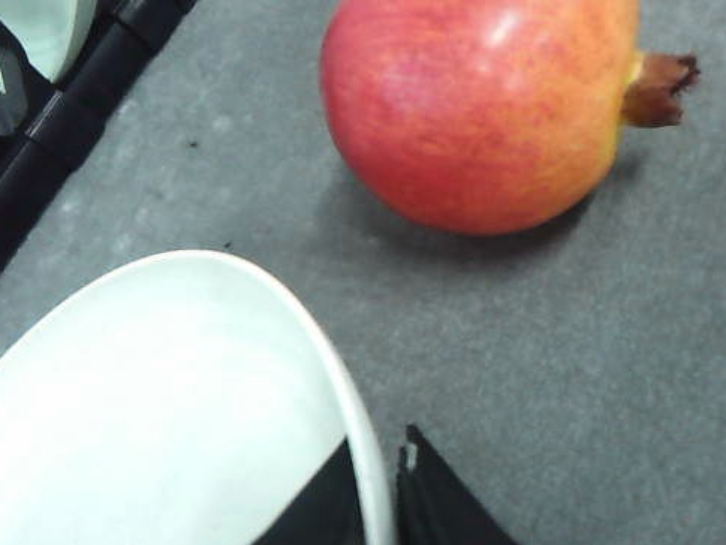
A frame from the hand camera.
What's the camera depth reading for the plate @ (142, 452) (cm)? 19.2
how far away is the spot at pixel (532, 268) from the camera in this shot
(in cm) 18.6
Which of the two, the spot at pixel (371, 165) or the spot at pixel (168, 21), is further from the camera? spot at pixel (168, 21)
how far apart the spot at pixel (532, 268) and the spot at pixel (168, 21)
(in cm) 21.4
Is the spot at pixel (431, 126) at less than 26 cm from the camera? Yep.
